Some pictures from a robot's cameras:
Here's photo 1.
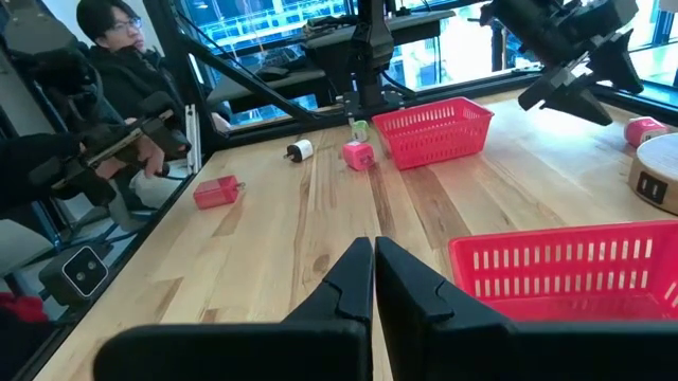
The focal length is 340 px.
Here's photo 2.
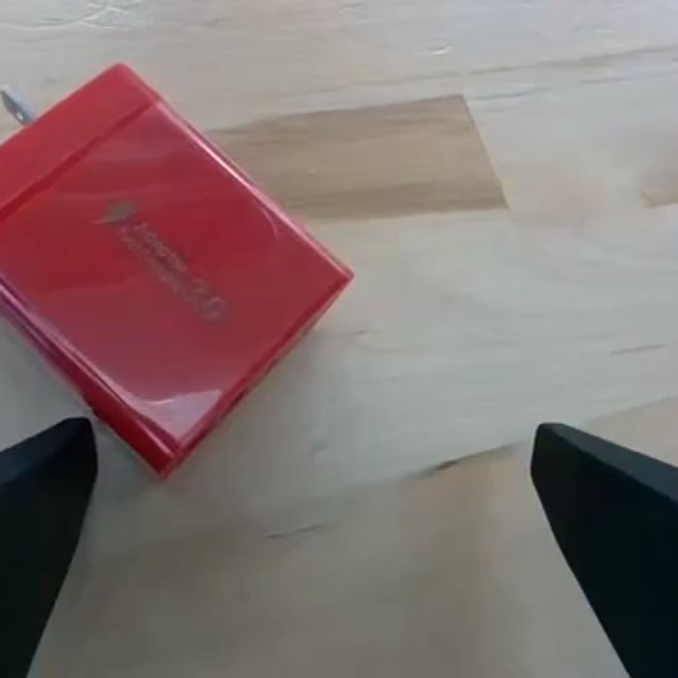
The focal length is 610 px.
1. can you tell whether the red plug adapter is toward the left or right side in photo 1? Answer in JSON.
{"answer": "left"}
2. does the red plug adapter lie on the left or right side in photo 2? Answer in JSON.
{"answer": "left"}
